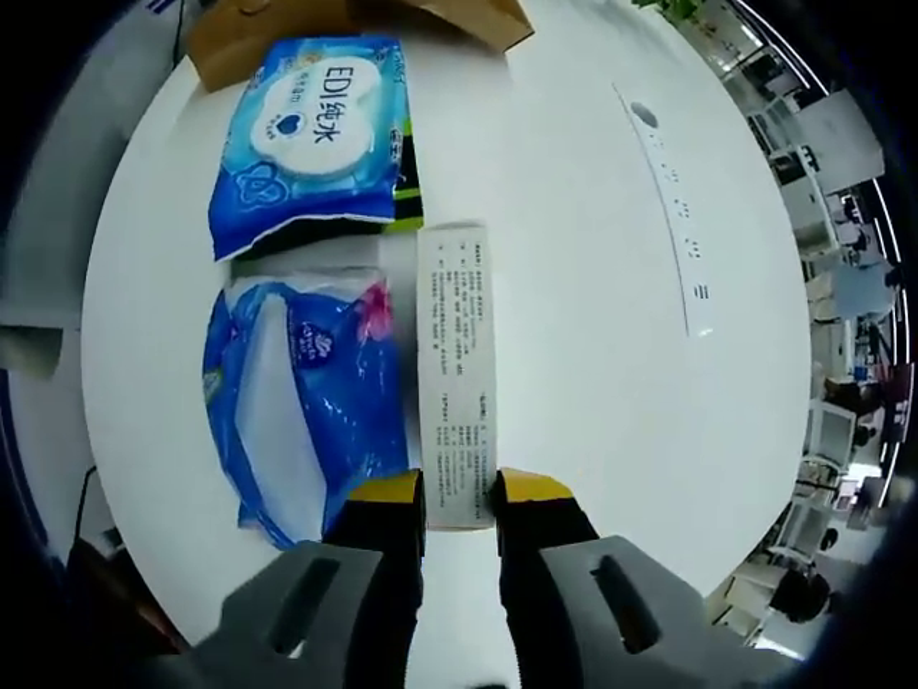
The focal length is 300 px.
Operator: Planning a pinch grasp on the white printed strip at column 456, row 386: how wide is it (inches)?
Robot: 1 inch
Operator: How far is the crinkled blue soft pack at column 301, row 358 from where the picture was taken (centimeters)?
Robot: 10 centimeters
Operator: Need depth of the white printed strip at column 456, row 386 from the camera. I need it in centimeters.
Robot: 11 centimeters
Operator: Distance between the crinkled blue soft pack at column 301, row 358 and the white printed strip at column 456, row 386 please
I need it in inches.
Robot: 2 inches
